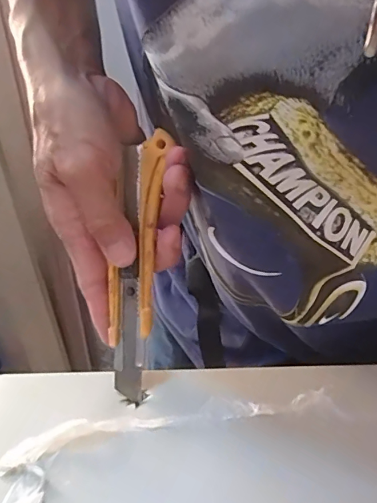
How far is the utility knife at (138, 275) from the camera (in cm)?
27.0
